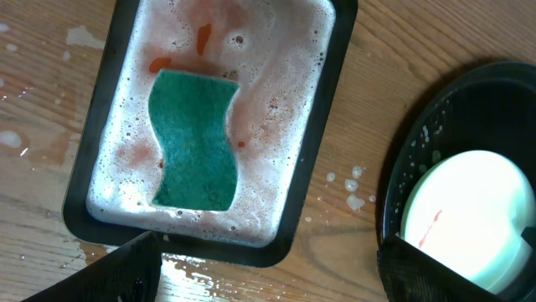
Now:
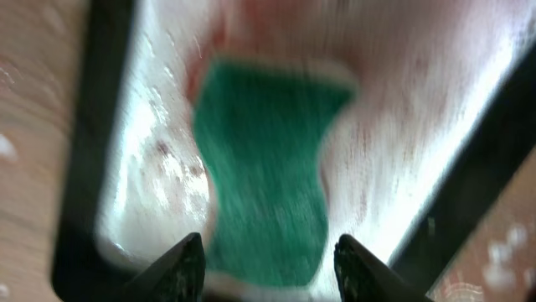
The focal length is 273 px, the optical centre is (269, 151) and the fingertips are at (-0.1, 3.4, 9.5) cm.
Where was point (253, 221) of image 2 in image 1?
[189, 167]
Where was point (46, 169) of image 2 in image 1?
[45, 154]
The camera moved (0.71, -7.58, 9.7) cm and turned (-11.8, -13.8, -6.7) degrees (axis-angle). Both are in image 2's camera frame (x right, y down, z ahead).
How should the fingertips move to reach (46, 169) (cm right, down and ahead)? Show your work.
Same point in image 1: (45, 154)
Lens distortion: small
Without the rotation = (45, 154) rotated by (11.8, 13.8, 6.7) degrees = (138, 81)
Shift in x = 138 - 46 = 92 px
Pixels from centre = 138 - 269 = -131 px
Depth = (focal length · move right - pixels from centre · move ahead) / shift = (273 · 0.71 - (-131) · 9.7) / 92 = (193.83 - (-1270.7)) / 92 = 1464.53 / 92 = 15.9 cm
Right of the camera ≈ -13.2 cm
Down from the camera ≈ 1.0 cm
Offset = (right, down, depth) - fingertips = (-13.2, 1.0, 15.9) - (-0.1, 3.4, 9.5) = (-13.1, -2.4, 6.4) cm
Between the fingers? no
